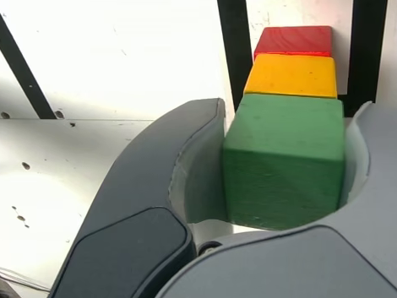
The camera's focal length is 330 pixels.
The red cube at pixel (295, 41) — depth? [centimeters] 17cm
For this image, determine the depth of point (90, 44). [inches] 10in
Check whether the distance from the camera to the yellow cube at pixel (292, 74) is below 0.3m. yes
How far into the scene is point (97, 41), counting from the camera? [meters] 0.24m
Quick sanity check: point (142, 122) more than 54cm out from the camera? no
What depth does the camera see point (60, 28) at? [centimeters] 25cm
